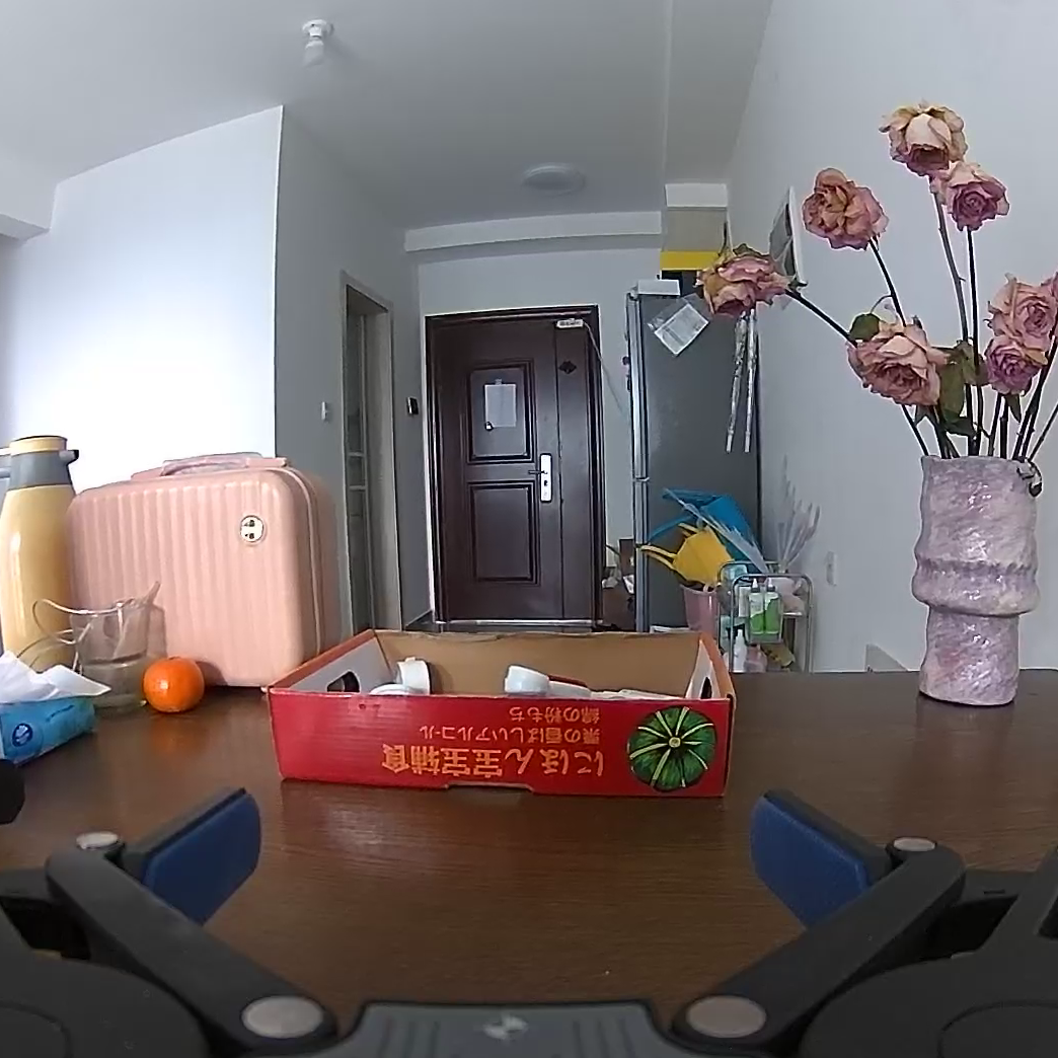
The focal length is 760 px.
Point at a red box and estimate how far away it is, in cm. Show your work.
Location: (474, 735)
Edge pixels: (271, 712), (732, 714)
Apparent size = √((732 - 271)² + (714 - 712)²) = 461 px
Actual size ≈ 32.1 cm
Distance = focal length · actual size / apparent size = 760 · 32.1 / 461 = 52.9 cm
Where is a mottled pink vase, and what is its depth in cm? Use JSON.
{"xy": [975, 547], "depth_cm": 60.2}
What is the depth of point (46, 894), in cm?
7.3
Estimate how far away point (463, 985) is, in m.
0.301
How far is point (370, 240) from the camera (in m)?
3.907
